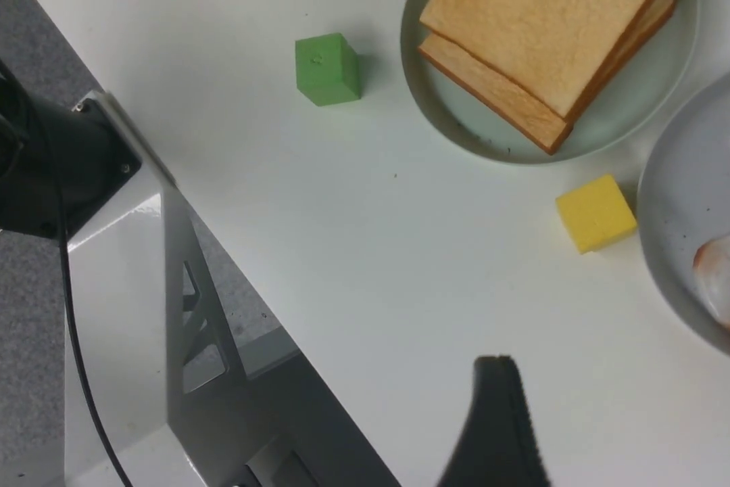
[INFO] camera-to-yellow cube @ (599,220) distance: 35.3 centimeters
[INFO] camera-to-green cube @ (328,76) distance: 41.7 centimeters
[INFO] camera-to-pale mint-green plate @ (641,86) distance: 38.6 centimeters
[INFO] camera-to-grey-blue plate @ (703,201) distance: 36.8 centimeters
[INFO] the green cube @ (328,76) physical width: 4.4 centimeters
